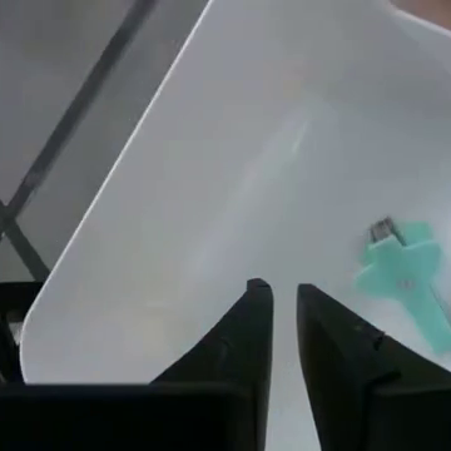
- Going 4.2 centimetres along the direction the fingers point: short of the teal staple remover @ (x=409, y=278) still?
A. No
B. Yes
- B
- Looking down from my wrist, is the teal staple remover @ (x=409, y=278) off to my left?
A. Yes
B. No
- B
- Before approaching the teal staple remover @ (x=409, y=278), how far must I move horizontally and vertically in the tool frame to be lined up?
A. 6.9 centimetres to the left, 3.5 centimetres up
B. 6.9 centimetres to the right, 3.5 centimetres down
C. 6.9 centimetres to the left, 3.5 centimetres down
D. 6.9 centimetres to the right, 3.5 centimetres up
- B
